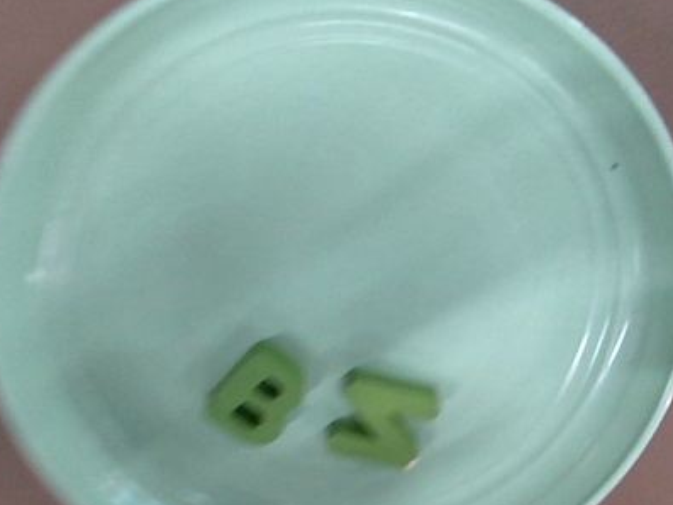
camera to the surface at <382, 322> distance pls About 20.4 centimetres.
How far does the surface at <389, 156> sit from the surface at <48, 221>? About 9.5 centimetres.
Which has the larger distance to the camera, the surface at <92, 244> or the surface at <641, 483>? The surface at <641, 483>.
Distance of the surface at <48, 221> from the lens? About 18.0 centimetres.
